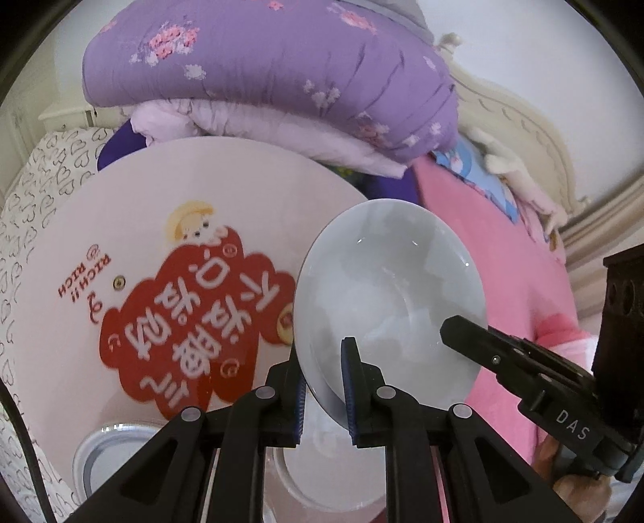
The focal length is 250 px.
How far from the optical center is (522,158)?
1046 millimetres

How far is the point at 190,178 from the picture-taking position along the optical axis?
1.120 feet

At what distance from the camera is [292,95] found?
1.579ft

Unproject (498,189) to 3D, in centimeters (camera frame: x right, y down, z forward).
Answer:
(93.6, -47.9, 108.5)

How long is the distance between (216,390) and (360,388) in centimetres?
24.3

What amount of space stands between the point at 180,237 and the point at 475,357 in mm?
354

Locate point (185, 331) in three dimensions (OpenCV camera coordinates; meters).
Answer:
(-0.165, 0.063, 0.275)

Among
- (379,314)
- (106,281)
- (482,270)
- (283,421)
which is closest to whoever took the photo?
(283,421)

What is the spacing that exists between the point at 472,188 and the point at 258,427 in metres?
1.312

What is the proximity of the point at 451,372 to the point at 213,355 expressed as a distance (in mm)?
252

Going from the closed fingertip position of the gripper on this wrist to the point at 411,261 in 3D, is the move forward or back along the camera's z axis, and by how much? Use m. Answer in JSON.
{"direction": "forward", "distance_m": 0.032}

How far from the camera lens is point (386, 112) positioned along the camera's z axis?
0.517 metres

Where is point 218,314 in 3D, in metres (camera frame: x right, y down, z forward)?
(-0.128, 0.043, 0.298)

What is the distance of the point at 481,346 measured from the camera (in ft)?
0.463

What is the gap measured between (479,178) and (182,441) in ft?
4.534

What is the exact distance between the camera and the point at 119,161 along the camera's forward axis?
29.7 centimetres

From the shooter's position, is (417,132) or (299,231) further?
(417,132)

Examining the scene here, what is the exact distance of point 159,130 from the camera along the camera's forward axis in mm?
519

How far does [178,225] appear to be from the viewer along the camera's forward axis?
31.3cm

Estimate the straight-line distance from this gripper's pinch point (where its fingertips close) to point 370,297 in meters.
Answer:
0.049

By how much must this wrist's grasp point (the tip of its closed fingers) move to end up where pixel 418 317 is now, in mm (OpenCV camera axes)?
(67, -8, 40)

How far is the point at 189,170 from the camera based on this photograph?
0.345 m

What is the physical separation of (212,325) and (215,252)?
97mm

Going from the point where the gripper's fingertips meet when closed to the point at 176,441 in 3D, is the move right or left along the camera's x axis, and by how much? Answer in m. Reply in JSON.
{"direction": "left", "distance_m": 0.043}

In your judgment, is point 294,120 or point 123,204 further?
point 294,120

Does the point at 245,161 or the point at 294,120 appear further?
the point at 294,120

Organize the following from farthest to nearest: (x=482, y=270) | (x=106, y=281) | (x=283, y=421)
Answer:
1. (x=482, y=270)
2. (x=106, y=281)
3. (x=283, y=421)
